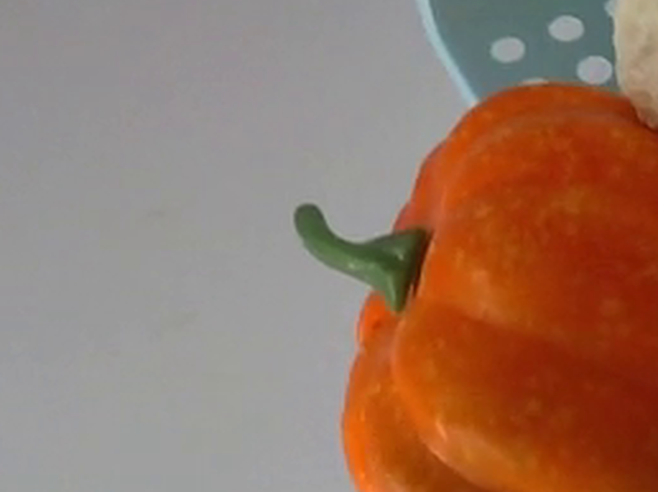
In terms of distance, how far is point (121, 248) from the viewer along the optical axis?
1.111ft

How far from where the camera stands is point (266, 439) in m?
0.415

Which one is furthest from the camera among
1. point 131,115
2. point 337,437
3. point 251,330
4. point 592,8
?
point 337,437

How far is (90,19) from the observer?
292mm

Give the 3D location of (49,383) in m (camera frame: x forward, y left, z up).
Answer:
(0.362, 0.097, -0.049)

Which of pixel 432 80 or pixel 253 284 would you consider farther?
pixel 253 284

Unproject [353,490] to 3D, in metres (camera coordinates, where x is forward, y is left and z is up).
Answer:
(0.456, -0.011, -0.113)

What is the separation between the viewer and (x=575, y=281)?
12.1 centimetres

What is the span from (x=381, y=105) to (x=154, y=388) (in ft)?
0.443

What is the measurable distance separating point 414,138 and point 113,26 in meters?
0.104

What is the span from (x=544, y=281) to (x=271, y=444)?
312mm

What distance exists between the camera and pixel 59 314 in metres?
0.346

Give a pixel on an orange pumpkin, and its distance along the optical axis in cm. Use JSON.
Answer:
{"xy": [562, 330], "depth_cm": 12.0}

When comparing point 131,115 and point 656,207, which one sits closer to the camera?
point 656,207

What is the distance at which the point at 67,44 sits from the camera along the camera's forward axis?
294mm

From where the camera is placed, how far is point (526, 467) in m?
0.118

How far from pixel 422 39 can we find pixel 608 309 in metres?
0.220

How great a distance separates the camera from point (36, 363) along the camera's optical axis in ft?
1.165
